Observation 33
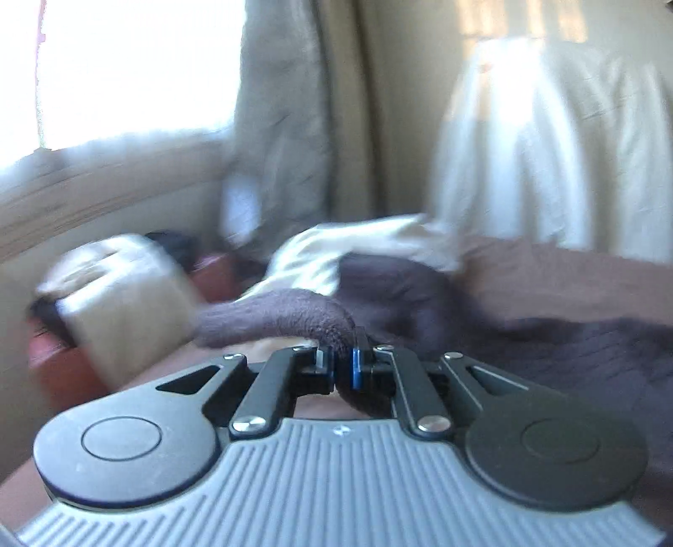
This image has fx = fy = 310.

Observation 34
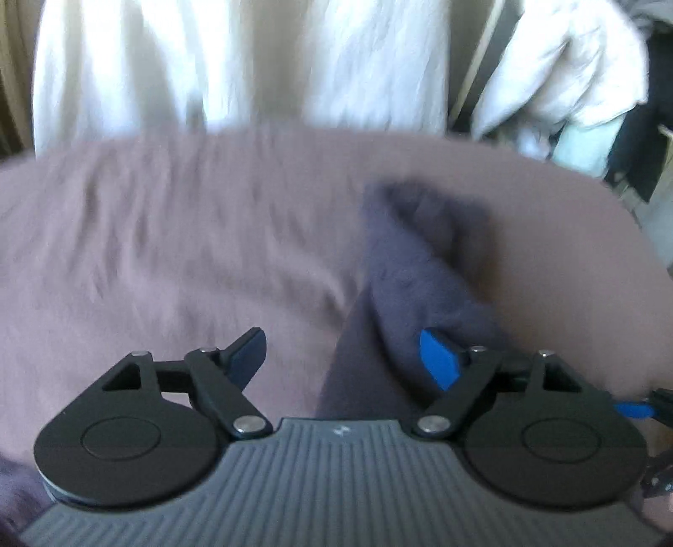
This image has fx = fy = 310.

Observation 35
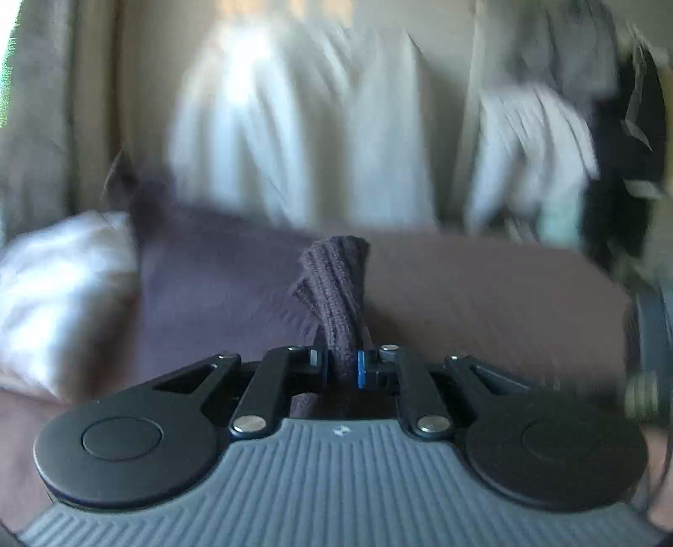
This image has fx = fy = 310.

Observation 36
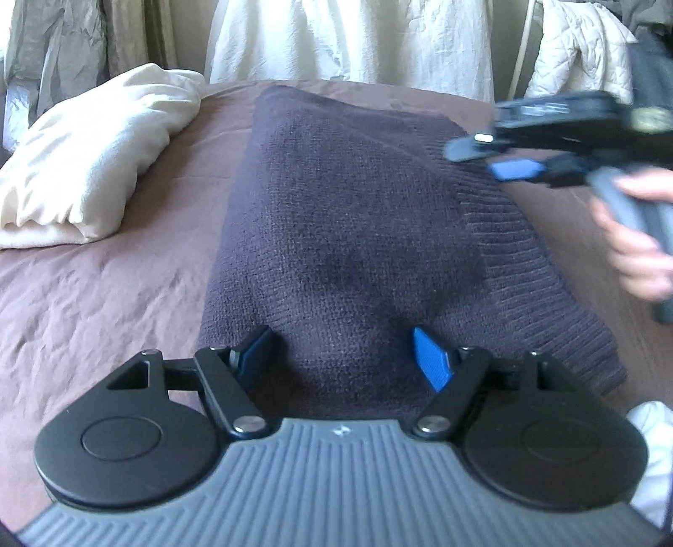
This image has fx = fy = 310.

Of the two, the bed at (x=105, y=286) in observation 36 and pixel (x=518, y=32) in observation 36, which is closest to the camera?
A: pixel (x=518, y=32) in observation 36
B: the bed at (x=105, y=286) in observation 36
B
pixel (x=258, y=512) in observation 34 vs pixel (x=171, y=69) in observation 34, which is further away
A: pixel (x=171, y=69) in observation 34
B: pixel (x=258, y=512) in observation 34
A
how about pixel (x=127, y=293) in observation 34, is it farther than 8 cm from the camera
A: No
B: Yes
B
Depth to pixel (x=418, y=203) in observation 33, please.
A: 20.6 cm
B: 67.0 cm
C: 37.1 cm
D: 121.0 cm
D
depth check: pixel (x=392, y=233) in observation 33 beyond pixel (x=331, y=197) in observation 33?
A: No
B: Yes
A
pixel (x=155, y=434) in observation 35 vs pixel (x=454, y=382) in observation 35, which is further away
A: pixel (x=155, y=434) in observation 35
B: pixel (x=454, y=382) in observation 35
B
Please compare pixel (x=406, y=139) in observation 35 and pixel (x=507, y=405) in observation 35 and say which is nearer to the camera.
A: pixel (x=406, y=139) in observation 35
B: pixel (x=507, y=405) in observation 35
B
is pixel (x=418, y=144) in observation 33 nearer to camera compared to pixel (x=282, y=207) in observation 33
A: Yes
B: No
B
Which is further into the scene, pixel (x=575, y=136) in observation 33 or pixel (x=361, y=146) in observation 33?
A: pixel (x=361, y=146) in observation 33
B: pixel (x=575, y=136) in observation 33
A
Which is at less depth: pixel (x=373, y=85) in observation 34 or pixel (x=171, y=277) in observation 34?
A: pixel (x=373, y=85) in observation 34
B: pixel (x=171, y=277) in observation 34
B
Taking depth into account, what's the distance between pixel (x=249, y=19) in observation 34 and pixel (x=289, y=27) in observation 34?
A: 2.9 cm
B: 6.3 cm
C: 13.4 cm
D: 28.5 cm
B
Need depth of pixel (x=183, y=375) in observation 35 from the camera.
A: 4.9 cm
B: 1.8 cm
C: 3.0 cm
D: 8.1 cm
D
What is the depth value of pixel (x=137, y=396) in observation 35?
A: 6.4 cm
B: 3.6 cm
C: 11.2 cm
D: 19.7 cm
A
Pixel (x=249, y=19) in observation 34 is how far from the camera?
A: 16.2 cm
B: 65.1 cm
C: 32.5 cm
C
